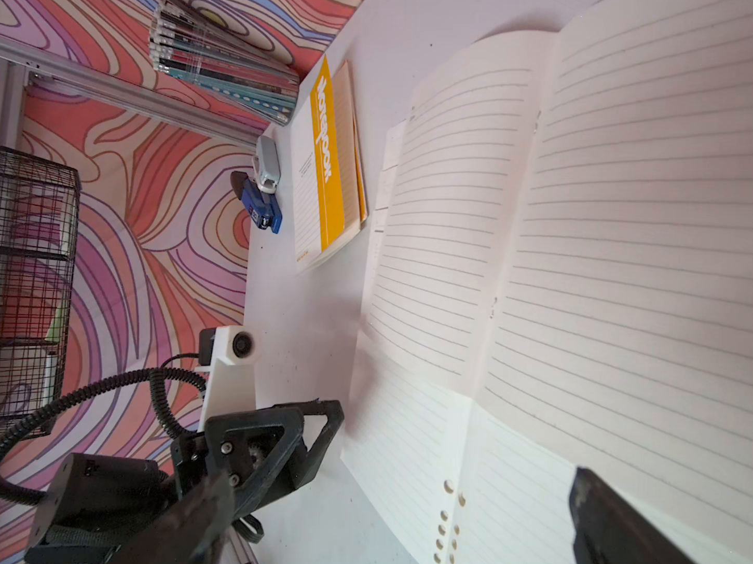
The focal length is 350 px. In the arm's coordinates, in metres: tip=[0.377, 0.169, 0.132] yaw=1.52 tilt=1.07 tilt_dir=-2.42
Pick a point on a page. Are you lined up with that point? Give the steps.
Page: at (477, 103)
Spot straight below the gripper: (596, 443)
Error right in the picture ≈ -0.055 m
Error up in the picture ≈ 0.201 m
Picture right, in the arm's axes = (cos(yaw), sin(yaw)) = (cos(1.52), sin(1.52)) = (0.051, 0.999)
Picture up, in the arm's axes = (-sin(yaw), cos(yaw)) = (-0.999, 0.051)
Move = error right · picture right + error up · picture up = -0.055 · (0.051, 0.999) + 0.201 · (-0.999, 0.051) = (-0.204, -0.045) m
Goal = tip + move = (0.377, 0.169) + (-0.204, -0.045) = (0.173, 0.124) m
Distance to move = √((-0.204)² + (-0.045)²) = 0.209 m
Lined up (within 0.02 m)? 0.209 ≥ 0.02, so no
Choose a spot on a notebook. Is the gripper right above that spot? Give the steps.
Notebook: at (328, 187)
Spot straight below the gripper: (596, 443)
Error right in the picture ≈ -0.255 m
Error up in the picture ≈ 0.218 m
Picture right, in the arm's axes = (cos(yaw), sin(yaw)) = (cos(1.52), sin(1.52)) = (0.051, 0.999)
Picture up, in the arm's axes = (-sin(yaw), cos(yaw)) = (-0.999, 0.051)
Move = error right · picture right + error up · picture up = -0.255 · (0.051, 0.999) + 0.218 · (-0.999, 0.051) = (-0.231, -0.244) m
Goal = tip + move = (0.377, 0.169) + (-0.231, -0.244) = (0.146, -0.075) m
Distance to move = √((-0.231)² + (-0.244)²) = 0.336 m
Lined up (within 0.02 m)? 0.336 ≥ 0.02, so no
